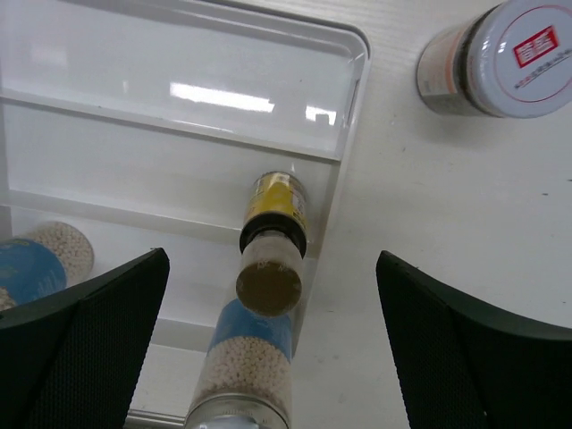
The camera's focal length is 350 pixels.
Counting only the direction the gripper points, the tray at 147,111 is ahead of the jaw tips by 15.2 cm.
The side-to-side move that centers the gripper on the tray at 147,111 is 10.1 cm left.
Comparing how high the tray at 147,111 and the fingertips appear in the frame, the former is higher.
